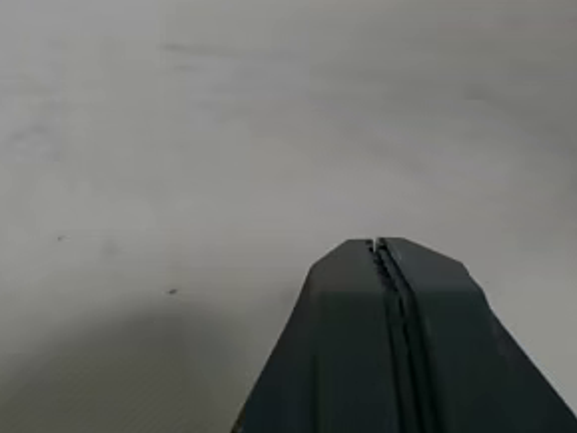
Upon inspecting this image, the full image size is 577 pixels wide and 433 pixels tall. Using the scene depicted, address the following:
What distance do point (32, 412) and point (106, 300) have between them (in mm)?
21

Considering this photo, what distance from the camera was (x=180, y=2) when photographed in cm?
18.4

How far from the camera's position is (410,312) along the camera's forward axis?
74 millimetres

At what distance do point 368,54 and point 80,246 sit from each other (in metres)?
0.081

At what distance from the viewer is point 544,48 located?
0.609 feet

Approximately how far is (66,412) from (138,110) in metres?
0.067

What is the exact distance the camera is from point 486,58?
7.11 inches

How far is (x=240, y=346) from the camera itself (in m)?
0.121

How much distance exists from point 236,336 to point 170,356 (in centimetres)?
1.1

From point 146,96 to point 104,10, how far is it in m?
0.033

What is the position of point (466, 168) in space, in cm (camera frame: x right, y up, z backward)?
(3.5, 1.0, -15.5)

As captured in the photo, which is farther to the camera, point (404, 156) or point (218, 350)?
point (404, 156)

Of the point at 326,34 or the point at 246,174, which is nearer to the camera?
the point at 246,174

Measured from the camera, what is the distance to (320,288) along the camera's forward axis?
8.0 centimetres

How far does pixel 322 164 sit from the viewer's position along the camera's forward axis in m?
0.151

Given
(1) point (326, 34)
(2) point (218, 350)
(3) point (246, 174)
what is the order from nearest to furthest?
(2) point (218, 350) → (3) point (246, 174) → (1) point (326, 34)

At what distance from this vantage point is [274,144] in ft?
0.504

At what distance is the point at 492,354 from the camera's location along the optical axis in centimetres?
7.0

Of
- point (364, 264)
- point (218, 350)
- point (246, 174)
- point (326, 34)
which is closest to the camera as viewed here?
point (364, 264)

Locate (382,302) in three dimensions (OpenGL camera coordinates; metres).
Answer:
(0.009, -0.008, -0.076)

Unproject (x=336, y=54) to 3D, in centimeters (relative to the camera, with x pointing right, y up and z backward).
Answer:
(1.1, 3.7, -17.6)

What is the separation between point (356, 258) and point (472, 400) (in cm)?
3.0

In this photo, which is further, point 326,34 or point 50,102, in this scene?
point 326,34
